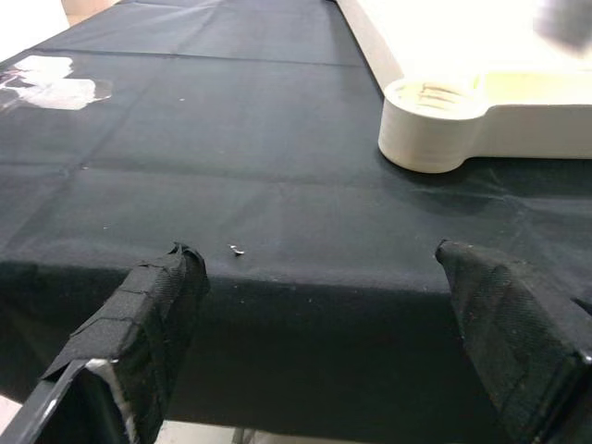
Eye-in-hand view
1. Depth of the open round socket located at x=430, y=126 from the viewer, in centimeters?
Depth: 20.6 centimeters.
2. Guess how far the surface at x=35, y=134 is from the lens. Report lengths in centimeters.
It's roughly 24.8 centimeters from the lens.
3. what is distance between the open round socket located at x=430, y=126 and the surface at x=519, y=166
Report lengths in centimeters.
I get 7.2 centimeters.
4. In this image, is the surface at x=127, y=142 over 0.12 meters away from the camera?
Yes.
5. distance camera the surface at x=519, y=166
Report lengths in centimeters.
Maybe 23.2 centimeters.
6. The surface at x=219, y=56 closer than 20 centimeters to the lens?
No.
